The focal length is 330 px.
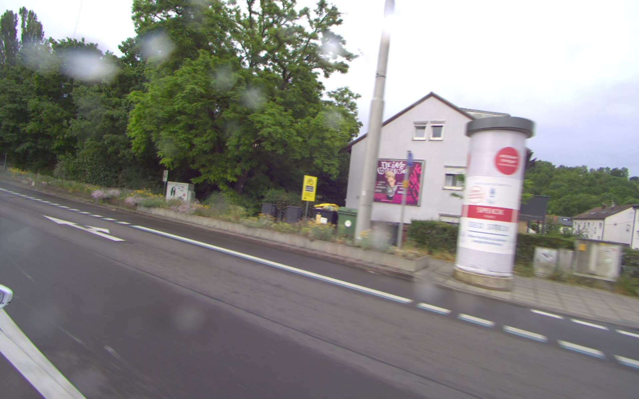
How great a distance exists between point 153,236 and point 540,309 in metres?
10.2

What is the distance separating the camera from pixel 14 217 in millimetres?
9813

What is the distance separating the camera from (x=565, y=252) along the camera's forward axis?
10.7 meters

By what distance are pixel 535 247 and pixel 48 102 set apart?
37.3 meters

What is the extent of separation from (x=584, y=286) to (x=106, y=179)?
1164 inches

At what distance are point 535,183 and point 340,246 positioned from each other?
314 inches

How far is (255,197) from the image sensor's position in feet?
73.5

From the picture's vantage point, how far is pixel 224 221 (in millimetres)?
12905

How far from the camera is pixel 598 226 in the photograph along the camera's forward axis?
68605 millimetres

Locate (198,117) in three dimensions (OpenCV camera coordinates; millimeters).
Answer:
(-6812, -4841, 18235)

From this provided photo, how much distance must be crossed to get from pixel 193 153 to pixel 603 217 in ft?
262

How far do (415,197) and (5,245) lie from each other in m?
17.9

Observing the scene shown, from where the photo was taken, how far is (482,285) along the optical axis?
831 cm

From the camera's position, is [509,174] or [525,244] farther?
[525,244]

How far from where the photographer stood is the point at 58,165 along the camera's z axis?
2867 centimetres

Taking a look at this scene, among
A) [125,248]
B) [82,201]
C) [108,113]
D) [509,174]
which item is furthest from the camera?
[108,113]

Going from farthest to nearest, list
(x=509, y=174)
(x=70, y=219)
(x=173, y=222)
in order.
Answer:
1. (x=173, y=222)
2. (x=70, y=219)
3. (x=509, y=174)

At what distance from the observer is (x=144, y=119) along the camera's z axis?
19372 mm

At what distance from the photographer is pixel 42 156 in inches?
1175

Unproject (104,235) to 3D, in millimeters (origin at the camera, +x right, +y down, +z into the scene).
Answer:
(-5782, 702, 8782)

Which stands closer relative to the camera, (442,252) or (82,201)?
(442,252)

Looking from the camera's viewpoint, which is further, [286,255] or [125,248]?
[286,255]

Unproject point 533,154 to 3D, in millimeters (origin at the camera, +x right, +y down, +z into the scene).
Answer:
(11082, -2697, 17125)
